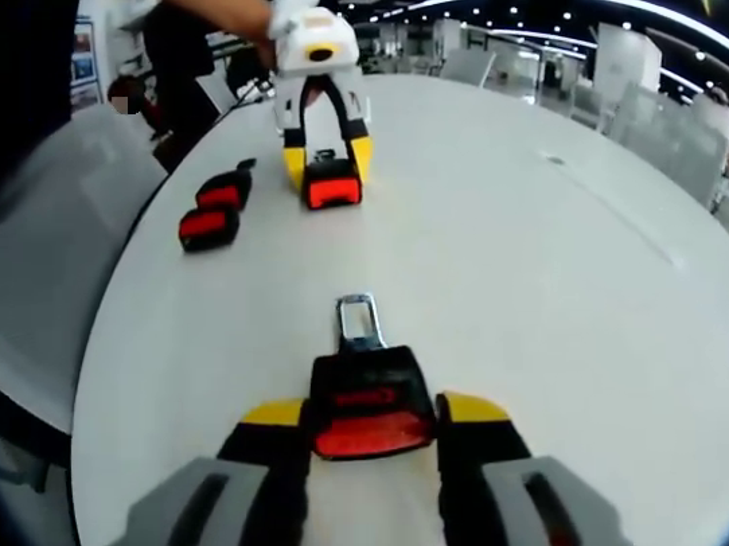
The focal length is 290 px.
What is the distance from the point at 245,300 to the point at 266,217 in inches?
4.00

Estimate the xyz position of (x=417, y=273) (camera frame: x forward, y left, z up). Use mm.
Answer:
(189, -36, 0)

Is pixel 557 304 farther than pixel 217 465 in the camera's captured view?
Yes

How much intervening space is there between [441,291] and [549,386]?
0.297 ft

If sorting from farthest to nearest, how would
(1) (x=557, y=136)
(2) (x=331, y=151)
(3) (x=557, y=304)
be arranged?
(1) (x=557, y=136) > (2) (x=331, y=151) > (3) (x=557, y=304)

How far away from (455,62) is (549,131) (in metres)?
1.220

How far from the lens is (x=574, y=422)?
104mm

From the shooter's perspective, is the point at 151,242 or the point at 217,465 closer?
the point at 217,465

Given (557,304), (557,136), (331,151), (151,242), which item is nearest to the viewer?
(557,304)

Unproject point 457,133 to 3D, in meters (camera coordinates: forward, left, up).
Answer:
(0.427, -0.160, 0.239)

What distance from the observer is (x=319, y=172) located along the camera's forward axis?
0.243 meters

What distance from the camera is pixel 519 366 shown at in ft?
0.439

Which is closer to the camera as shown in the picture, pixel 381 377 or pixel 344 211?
pixel 381 377

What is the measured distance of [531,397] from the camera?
120 millimetres

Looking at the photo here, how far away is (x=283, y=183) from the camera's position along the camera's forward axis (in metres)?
0.300

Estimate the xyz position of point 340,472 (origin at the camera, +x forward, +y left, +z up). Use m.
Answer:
(0.102, 0.010, -0.088)

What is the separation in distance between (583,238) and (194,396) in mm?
333

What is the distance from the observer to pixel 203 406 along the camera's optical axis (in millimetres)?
123

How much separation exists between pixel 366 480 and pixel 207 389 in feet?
0.318

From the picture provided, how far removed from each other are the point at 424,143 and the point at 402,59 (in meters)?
5.284

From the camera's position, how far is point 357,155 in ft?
0.861

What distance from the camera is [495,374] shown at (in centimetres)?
13.2

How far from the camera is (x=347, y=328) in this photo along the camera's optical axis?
0.511ft
